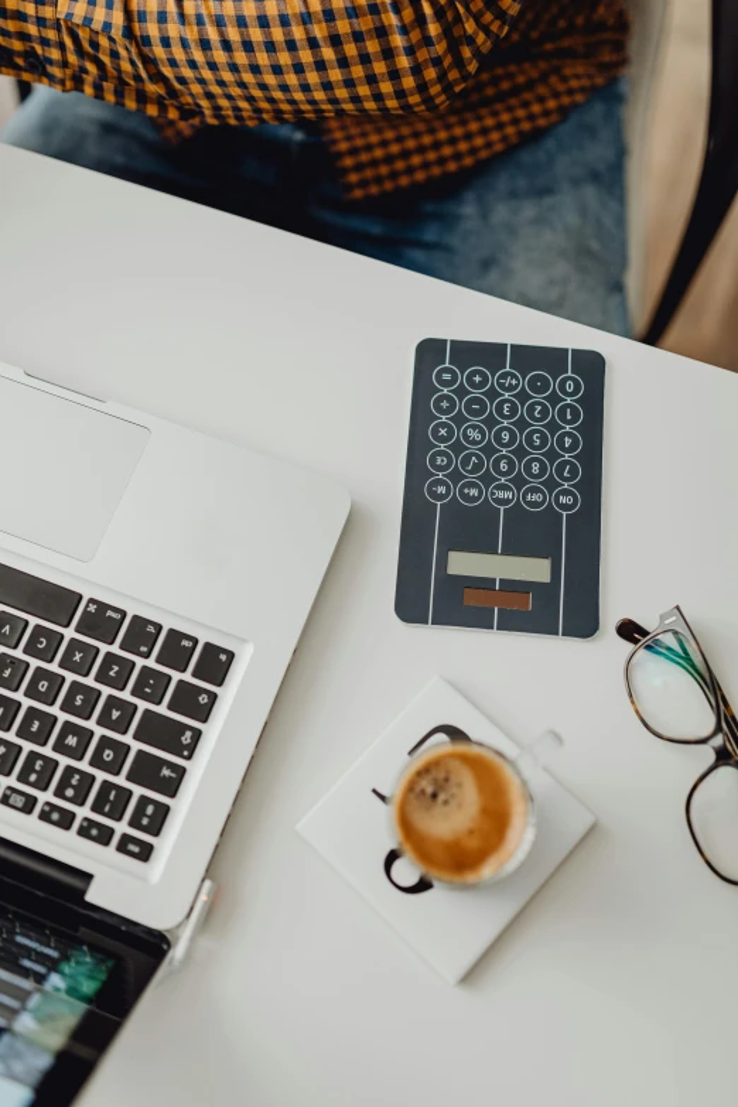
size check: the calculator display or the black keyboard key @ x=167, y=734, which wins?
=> calculator display
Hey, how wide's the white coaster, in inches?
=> 3.9
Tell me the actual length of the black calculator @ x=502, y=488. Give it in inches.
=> 5.5
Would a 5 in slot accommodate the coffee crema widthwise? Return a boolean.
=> True
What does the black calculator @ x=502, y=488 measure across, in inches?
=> 3.7
